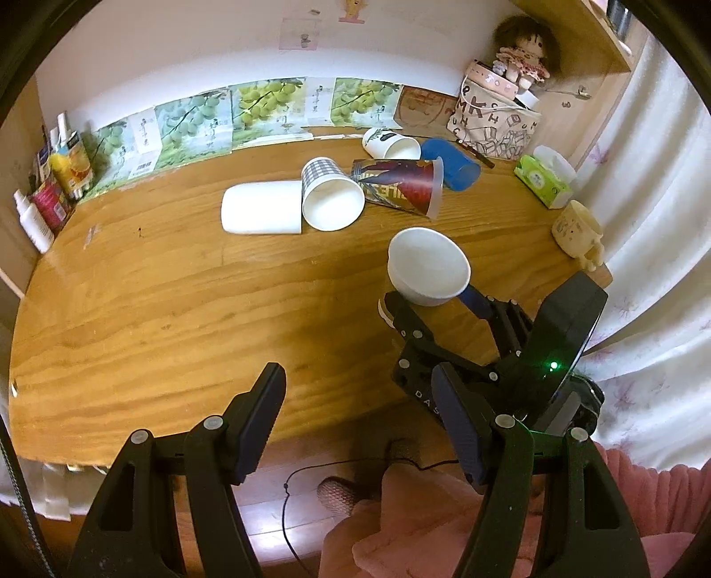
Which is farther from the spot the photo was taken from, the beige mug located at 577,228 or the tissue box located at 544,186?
tissue box
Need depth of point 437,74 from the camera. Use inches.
18.1
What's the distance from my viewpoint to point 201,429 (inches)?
2.7
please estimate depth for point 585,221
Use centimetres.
36.4
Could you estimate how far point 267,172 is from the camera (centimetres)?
37.6
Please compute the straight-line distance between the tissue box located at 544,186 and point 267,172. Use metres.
0.574
